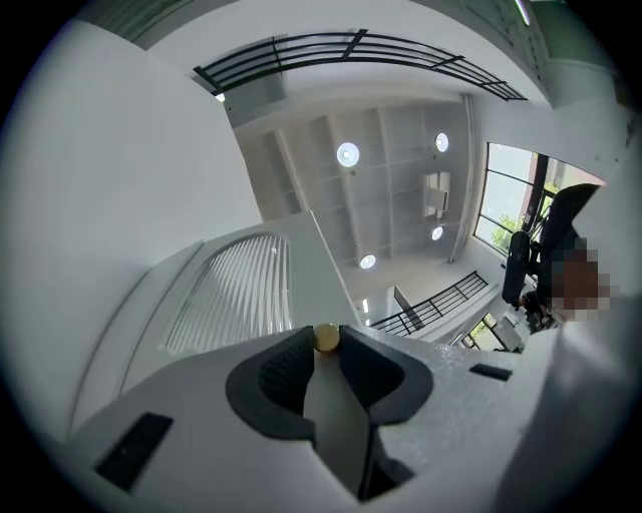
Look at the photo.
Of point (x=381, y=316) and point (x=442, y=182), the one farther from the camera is point (x=381, y=316).
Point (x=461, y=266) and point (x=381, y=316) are 4.0 metres apart.
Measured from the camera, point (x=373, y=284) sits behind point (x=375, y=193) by 1.5 metres.
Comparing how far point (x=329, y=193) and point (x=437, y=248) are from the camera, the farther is point (x=437, y=248).
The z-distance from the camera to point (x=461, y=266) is 4.8 metres.
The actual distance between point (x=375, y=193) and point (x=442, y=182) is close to 2.3 metres.
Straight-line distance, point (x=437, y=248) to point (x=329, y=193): 5.2 metres.
